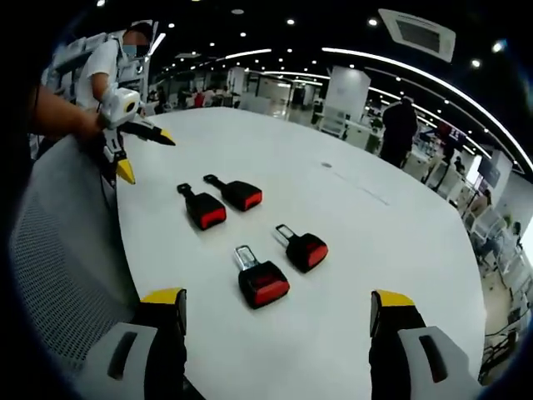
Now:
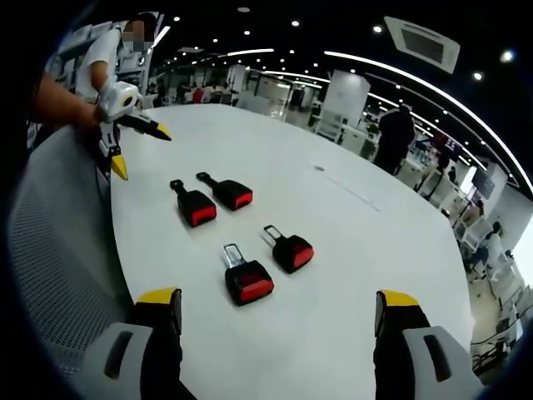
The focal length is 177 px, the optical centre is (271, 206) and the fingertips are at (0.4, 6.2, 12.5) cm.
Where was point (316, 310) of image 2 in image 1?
[332, 309]
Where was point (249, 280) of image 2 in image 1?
[263, 282]
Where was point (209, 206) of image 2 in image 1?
[218, 208]
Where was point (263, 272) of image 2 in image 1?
[278, 272]
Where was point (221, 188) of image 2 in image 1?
[230, 190]
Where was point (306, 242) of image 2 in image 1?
[320, 240]
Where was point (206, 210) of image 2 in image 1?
[215, 212]
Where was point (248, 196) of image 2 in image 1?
[258, 196]
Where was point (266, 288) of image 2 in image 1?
[281, 290]
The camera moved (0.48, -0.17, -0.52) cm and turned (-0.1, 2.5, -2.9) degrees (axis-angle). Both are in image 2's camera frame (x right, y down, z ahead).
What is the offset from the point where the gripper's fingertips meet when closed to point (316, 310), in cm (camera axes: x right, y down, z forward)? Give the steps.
Match in image 1: (332, 309)
Lens distortion: too large to triangulate
Depth ≈ 21.1 cm
Right of the camera ≈ 6.3 cm
Down from the camera ≈ 14.4 cm
From the fingertips = (right, down, depth) - fingertips = (6.3, 14.4, 21.1) - (0.4, 6.2, 12.5) = (5.9, 8.2, 8.6) cm
Would closing now pinch that exact spot? no
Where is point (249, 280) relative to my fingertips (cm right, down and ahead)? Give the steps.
Match in image 1: (263, 282)
Lens distortion: small
Corrected for the turn = (263, 282) rotated by (0.1, -2.5, 2.9) degrees = (251, 281)
Disparity in x = 251 - 249 = 2 px, too small to triangulate
Depth ≈ 20.1 cm
Right of the camera ≈ -2.7 cm
Down from the camera ≈ 8.9 cm
From the fingertips = (right, down, depth) - fingertips = (-2.7, 8.9, 20.1) - (0.4, 6.2, 12.5) = (-3.1, 2.7, 7.6) cm
Would closing now pinch that exact spot? no
